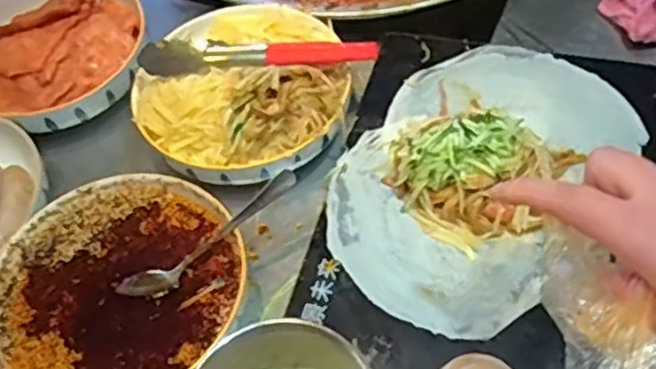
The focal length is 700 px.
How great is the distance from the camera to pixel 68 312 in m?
0.619

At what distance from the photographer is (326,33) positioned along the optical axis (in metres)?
0.754

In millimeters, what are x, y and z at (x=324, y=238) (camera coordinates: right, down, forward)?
(-4, 51, 660)

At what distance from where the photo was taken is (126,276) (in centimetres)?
63.1

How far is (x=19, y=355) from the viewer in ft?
1.947

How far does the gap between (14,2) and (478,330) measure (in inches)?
25.63

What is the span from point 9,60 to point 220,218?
355 millimetres

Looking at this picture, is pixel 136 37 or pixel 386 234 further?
pixel 136 37

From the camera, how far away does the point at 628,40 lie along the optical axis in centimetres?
78.4

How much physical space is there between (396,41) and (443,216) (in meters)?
0.257

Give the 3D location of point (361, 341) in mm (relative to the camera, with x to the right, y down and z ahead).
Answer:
(28, 132, 589)

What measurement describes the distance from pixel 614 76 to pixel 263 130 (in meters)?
0.370

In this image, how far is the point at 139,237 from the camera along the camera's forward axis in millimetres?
654

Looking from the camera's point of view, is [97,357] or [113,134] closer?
[97,357]

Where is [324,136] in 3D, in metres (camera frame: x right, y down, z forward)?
(-0.004, -0.048, 0.693)

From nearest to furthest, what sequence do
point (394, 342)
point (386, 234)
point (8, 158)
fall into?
point (394, 342), point (386, 234), point (8, 158)

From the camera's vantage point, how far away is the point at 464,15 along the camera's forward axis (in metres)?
0.855

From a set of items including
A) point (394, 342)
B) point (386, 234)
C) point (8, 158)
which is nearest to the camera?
point (394, 342)

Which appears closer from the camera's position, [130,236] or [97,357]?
[97,357]

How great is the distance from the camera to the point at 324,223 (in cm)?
67.1

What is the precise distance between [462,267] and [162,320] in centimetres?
26.5

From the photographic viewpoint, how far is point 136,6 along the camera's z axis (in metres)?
0.850

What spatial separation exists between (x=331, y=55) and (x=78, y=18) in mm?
327
